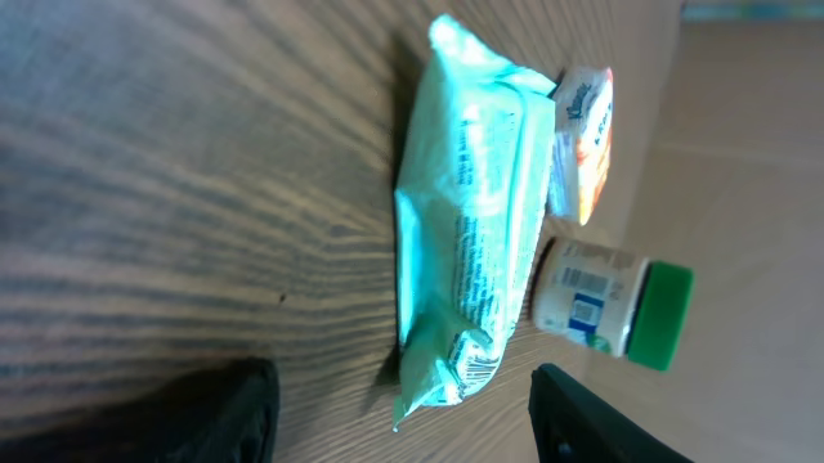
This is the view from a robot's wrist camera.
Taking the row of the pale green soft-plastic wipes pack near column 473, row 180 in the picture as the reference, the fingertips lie below it.
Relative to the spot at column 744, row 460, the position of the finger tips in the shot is higher.
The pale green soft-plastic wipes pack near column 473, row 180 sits 5 cm from the gripper's fingertips.
